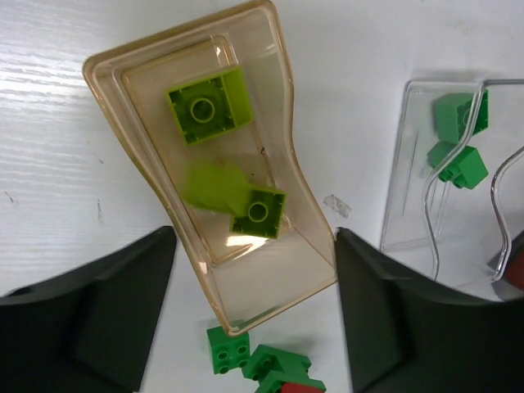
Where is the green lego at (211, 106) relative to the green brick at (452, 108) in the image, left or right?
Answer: left
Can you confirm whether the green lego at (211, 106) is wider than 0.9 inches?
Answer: yes
